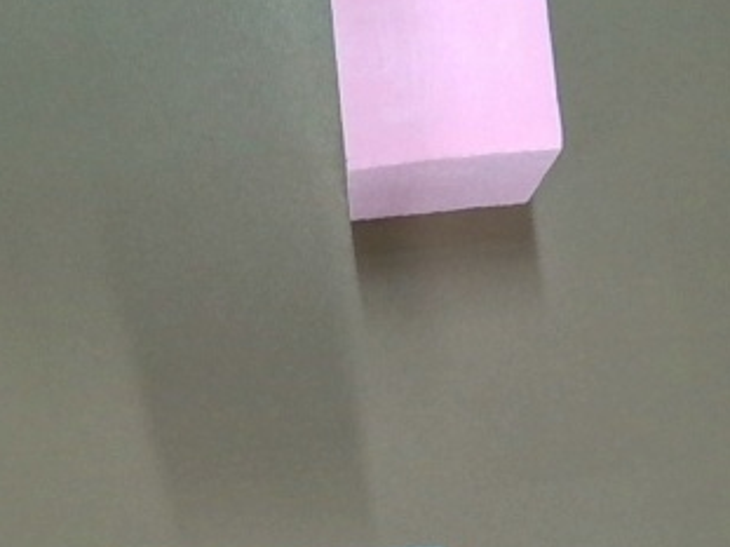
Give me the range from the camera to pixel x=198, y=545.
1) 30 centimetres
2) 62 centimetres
1
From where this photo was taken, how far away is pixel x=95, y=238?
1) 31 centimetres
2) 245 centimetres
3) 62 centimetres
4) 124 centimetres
1
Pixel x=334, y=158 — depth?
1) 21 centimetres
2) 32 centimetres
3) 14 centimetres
2
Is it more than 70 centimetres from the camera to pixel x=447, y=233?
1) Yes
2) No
2
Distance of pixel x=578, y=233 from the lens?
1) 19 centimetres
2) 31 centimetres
2
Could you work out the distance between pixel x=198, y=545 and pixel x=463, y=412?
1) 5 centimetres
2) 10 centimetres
2
